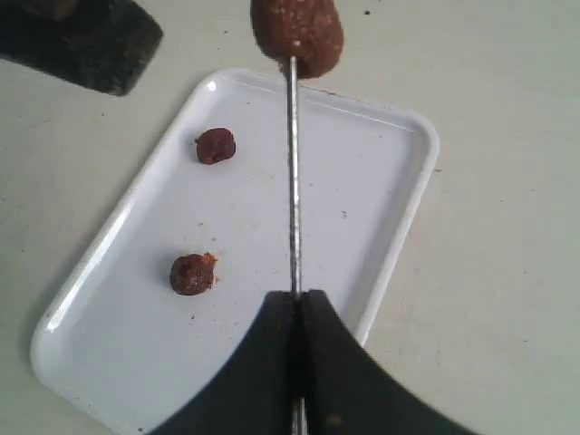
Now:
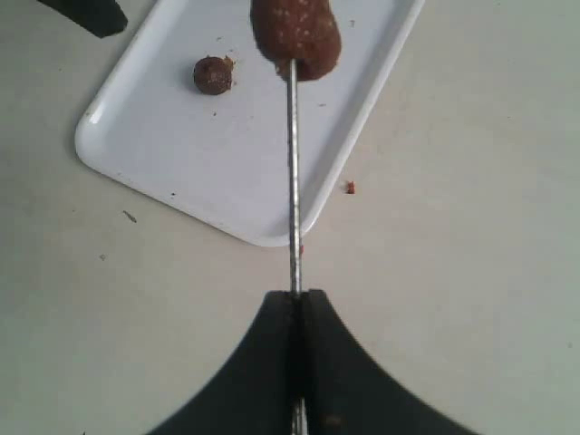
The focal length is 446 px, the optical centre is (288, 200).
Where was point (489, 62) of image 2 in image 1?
[498, 269]
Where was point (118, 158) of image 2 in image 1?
[78, 371]
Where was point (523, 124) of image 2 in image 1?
[544, 352]
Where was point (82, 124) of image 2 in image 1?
[40, 328]
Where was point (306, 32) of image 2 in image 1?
moved
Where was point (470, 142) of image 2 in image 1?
[487, 372]
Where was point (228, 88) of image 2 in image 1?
[209, 287]
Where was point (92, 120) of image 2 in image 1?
[51, 326]
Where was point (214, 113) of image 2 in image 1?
[192, 317]
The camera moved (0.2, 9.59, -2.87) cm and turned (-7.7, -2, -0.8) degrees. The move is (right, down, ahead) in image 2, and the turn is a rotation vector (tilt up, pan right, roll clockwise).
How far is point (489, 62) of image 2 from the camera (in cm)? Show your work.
Same point in image 1: (498, 269)
Lens distortion: small
With the camera's turn undone = (498, 269) rotated by (7.7, 2, 0.8) degrees = (514, 212)
Disparity in y = 212 − 62 = 150 px
Pixels from centre = 212 − 200 = 12 px
Depth = (focal length × move down − pixels from centre × move ahead) / disparity = (446 × 9.59 − 12 × (-2.87)) / 150 = (4277.14 − (-34.44)) / 150 = 4311.58 / 150 = 28.7 cm
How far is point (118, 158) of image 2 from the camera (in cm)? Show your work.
Same point in image 1: (78, 371)
Lens distortion: small
With the camera's turn undone = (78, 371) rotated by (7.7, 2, 0.8) degrees = (103, 301)
Disparity in y = 301 − 158 = 143 px
Pixels from centre = 301 − 200 = 101 px
Depth = (focal length × move down − pixels from centre × move ahead) / disparity = (446 × 9.59 − 101 × (-2.87)) / 143 = (4277.14 − (-289.87)) / 143 = 4567.01 / 143 = 31.9 cm
